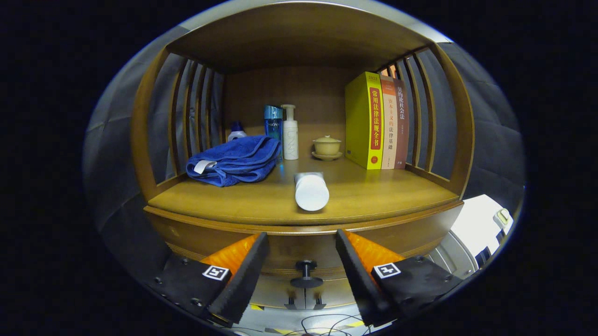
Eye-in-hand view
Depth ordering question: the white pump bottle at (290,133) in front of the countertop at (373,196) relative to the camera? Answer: No.
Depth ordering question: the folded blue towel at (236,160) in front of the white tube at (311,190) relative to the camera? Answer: No.
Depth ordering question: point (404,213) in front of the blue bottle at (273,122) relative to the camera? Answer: Yes.
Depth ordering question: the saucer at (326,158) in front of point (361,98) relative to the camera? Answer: No.
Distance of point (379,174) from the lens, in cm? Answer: 31.1 cm.
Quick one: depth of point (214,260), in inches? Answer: 3.1 in.
